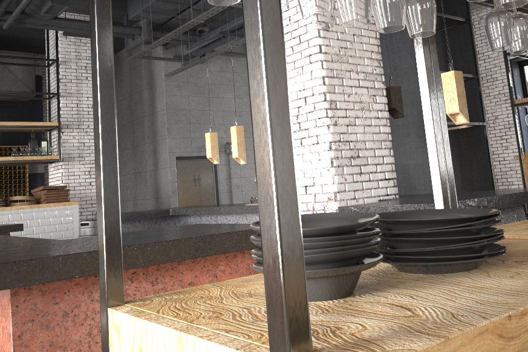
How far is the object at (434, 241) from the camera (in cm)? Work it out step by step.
Endpoints: (380, 241), (502, 234)
True size ≈ 28.5 cm
Apparent size = √((502 − 380)² + (241 − 234)²) = 122 px
Focal length ≈ 540 px
Distance from the camera = focal length × true size ÷ apparent size = 540 × 28.5 ÷ 122 = 126.1 cm
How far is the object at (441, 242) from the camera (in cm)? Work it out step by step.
Endpoints: (380, 245), (502, 238)
True size ≈ 28.4 cm
Apparent size = √((502 − 380)² + (245 − 238)²) = 122 px
Distance from the camera = focal length × true size ÷ apparent size = 540 × 28.4 ÷ 122 = 125.7 cm
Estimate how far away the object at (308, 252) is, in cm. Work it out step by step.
Endpoints: (254, 254), (379, 243)
True size ≈ 24.7 cm
Apparent size = √((379 − 254)² + (254 − 243)²) = 125 px
Distance from the camera = focal length × true size ÷ apparent size = 540 × 24.7 ÷ 125 = 106.7 cm
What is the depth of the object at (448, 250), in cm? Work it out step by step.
Endpoints: (379, 251), (503, 238)
True size ≈ 29.0 cm
Apparent size = √((503 − 379)² + (251 − 238)²) = 125 px
Distance from the camera = focal length × true size ÷ apparent size = 540 × 29.0 ÷ 125 = 125.3 cm
